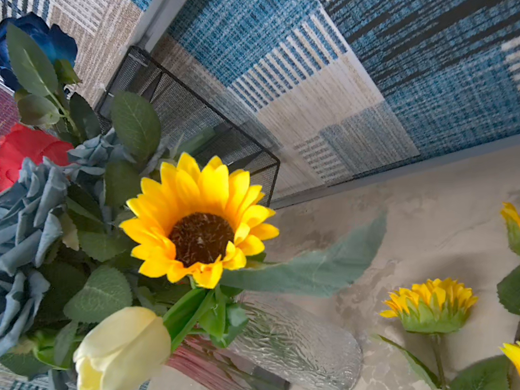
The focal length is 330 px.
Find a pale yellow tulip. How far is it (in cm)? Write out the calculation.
Position in the image: (122, 352)
Opposite edges: (96, 327), (141, 384)
Size in the image = sqrt((141 - 96)^2 + (384 - 327)^2) = 73 px
Actual size ≈ 3.1 cm
Depth = focal length * actual size / size in the image = 330 * 3.1 / 73 = 14.0 cm
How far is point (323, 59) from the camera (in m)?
0.44
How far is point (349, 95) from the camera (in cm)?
47.7
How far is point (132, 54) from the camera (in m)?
0.48
